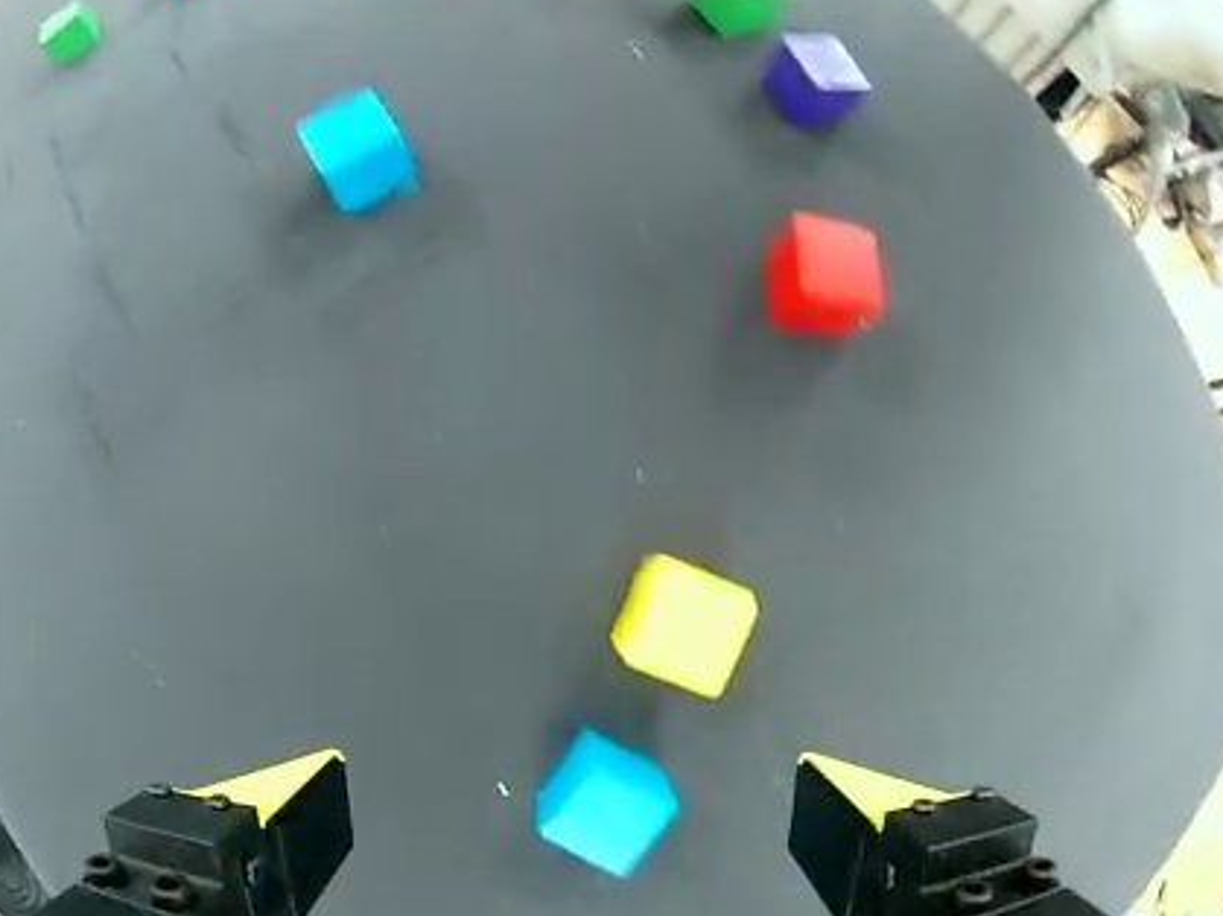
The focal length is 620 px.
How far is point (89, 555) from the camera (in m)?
0.189
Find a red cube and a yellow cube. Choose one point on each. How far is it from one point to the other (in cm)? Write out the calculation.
Red cube: pixel (821, 261), depth ≈ 16.9 cm
Yellow cube: pixel (687, 619), depth ≈ 16.4 cm
Offset in the image plane ≈ 12.0 cm
Depth offset = 16.9 - 16.4 = 0.5 cm
Distance = sqrt(offset in the image plane^2 + depth offset^2) = sqrt(12.0^2 + 0.5^2) = 12.0 cm
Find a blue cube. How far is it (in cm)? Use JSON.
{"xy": [354, 144], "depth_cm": 16.7}
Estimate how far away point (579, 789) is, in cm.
16.2
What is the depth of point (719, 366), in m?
0.198
